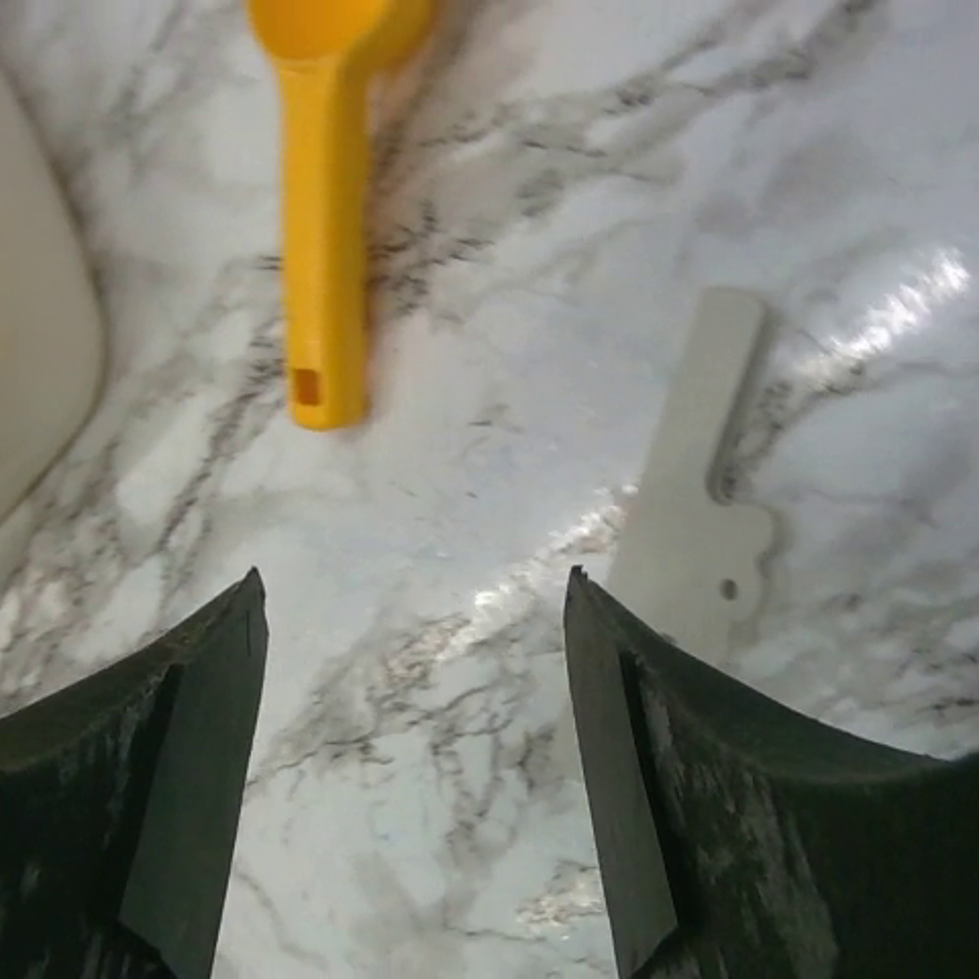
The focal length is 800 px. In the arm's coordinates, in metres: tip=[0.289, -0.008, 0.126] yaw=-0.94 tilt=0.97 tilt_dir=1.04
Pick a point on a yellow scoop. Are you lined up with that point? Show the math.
Yellow scoop: at (327, 45)
Where the gripper would land if lowered straight down: (609, 554)
Offset right in the picture ≈ -0.067 m
Offset up in the picture ≈ 0.151 m
Picture right, in the arm's axes = (cos(yaw), sin(yaw)) = (cos(-0.94), sin(-0.94)) = (0.590, -0.808)
Picture up, in the arm's axes = (-sin(yaw), cos(yaw)) = (0.808, 0.590)
Move = offset right × picture right + offset up × picture up = -0.067 × (0.590, -0.808) + 0.151 × (0.808, 0.590) = (0.082, 0.143) m
Goal = tip + move = (0.289, -0.008) + (0.082, 0.143) = (0.371, 0.135) m
Distance to move = √(0.082² + 0.143²) = 0.165 m
Lined up (within 0.02 m)? 0.165 ≥ 0.02, so no
